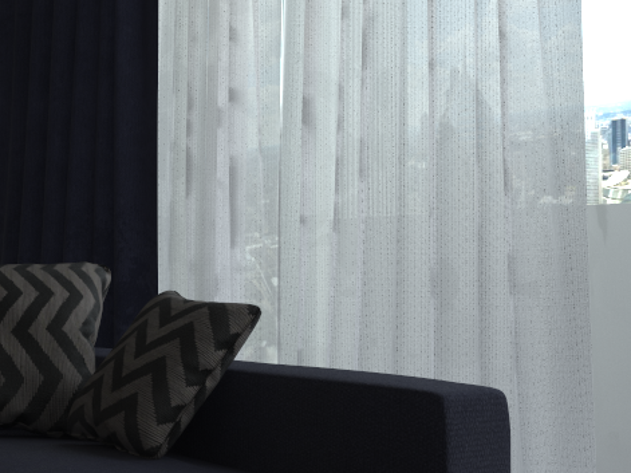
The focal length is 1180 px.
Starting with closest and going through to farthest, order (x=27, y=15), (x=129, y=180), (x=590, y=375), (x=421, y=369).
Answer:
(x=590, y=375) < (x=421, y=369) < (x=129, y=180) < (x=27, y=15)

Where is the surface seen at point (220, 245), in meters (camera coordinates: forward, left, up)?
(3.71, 0.30, -0.03)

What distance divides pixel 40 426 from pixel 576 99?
1.46 m

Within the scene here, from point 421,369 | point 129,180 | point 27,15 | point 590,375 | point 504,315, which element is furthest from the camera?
point 27,15

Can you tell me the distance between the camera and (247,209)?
3.62 m

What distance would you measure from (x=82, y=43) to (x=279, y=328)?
146 centimetres

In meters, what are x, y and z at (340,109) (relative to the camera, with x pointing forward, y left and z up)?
(3.29, -0.07, 0.36)

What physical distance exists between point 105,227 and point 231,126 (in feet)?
2.57

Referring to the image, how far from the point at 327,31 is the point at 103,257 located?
1.30m

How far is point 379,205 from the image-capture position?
317 cm

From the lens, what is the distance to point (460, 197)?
9.71 ft

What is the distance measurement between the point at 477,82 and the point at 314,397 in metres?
0.97

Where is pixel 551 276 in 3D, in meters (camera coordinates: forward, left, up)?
(2.75, -0.54, -0.09)

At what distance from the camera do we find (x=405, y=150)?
3088 mm

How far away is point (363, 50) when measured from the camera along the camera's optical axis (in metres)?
3.18

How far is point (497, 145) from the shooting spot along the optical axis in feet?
9.44

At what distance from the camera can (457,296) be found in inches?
116

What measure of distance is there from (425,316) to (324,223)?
45cm

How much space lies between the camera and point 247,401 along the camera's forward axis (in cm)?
251

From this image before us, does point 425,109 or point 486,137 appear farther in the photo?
point 425,109

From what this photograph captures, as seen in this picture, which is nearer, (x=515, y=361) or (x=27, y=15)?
(x=515, y=361)

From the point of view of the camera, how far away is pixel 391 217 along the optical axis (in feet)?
10.4
